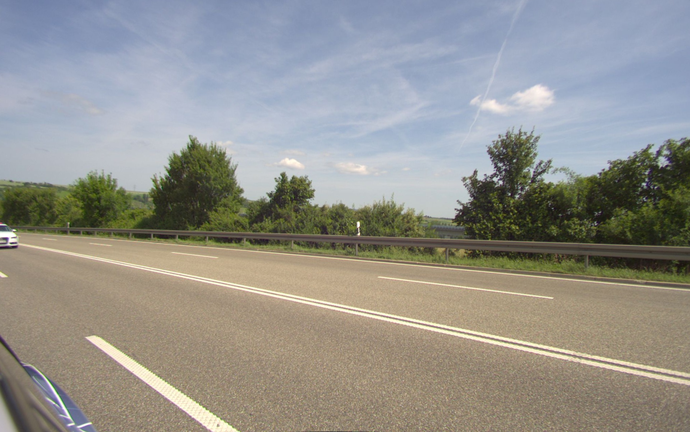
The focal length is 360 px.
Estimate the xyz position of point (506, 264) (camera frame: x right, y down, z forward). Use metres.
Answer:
(5.31, 1.53, 11.44)

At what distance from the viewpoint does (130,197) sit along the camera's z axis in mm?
44324

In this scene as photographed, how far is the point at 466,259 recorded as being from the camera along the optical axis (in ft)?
42.2

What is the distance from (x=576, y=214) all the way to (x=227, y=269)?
11.7 meters

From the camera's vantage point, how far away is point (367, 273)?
405 inches

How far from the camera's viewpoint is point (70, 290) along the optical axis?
25.7 feet

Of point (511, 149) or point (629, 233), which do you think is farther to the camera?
point (511, 149)

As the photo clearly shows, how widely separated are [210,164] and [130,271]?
61.9ft

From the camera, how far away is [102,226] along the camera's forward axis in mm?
39503

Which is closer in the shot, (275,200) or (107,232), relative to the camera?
(275,200)

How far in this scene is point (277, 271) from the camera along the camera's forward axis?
34.7ft

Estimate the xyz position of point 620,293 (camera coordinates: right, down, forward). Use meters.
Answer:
(5.69, 1.54, 7.25)

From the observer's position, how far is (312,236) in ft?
53.9

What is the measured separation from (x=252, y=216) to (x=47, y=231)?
3555 cm

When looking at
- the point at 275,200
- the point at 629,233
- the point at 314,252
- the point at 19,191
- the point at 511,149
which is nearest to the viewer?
the point at 629,233

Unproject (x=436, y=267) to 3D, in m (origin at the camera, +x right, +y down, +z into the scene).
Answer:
(3.15, 1.67, 11.65)

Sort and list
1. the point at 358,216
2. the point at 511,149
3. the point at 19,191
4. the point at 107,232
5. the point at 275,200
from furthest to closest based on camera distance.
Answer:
the point at 19,191 → the point at 107,232 → the point at 275,200 → the point at 358,216 → the point at 511,149

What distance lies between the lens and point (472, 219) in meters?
14.5

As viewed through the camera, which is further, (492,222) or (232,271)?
(492,222)

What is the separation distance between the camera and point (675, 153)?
11060 mm

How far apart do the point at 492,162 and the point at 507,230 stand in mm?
2748

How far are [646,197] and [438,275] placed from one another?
7.59m

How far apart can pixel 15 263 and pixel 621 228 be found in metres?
20.7
